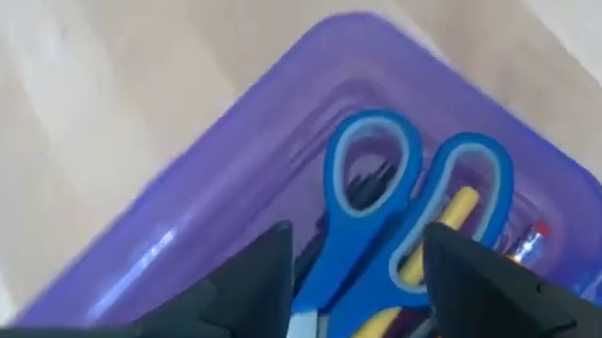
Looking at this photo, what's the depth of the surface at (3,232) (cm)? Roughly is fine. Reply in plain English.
I'd say 22 centimetres.
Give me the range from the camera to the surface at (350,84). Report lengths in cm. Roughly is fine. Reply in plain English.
Roughly 21 centimetres.
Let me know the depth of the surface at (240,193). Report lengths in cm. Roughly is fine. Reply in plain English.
Roughly 20 centimetres from the viewpoint.
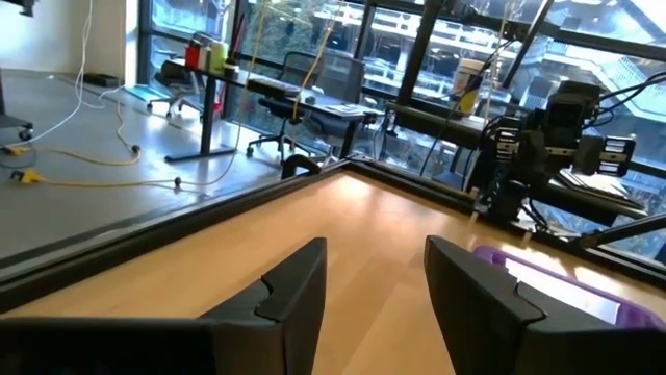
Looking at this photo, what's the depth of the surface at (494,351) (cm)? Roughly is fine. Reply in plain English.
I'd say 6 centimetres.
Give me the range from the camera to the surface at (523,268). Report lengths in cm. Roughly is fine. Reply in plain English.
Roughly 54 centimetres.
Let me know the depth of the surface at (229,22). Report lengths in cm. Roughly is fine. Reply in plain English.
Roughly 360 centimetres from the viewpoint.
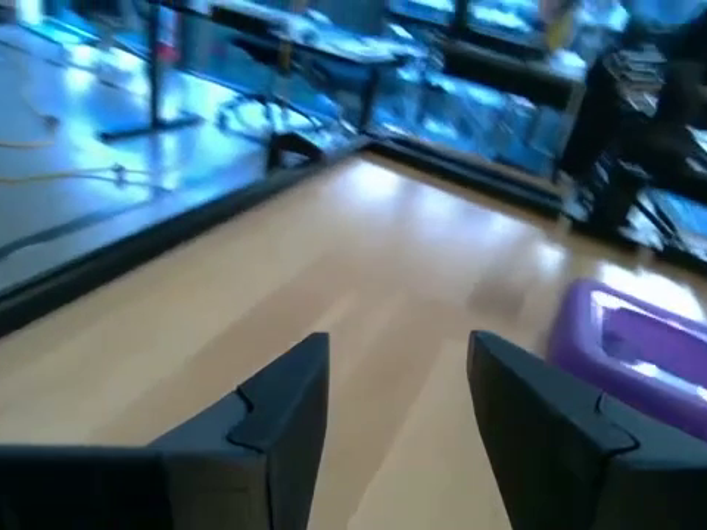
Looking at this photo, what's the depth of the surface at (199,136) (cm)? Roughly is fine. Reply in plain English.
I'd say 276 centimetres.
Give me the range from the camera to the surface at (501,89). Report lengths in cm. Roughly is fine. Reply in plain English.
Roughly 93 centimetres.
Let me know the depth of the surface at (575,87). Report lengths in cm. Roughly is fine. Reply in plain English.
Roughly 87 centimetres from the viewpoint.
